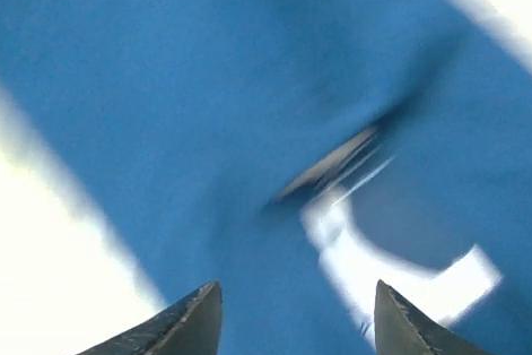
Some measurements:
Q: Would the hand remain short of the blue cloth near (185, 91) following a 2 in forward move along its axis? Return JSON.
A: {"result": true}
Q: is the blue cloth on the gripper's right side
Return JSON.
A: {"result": false}
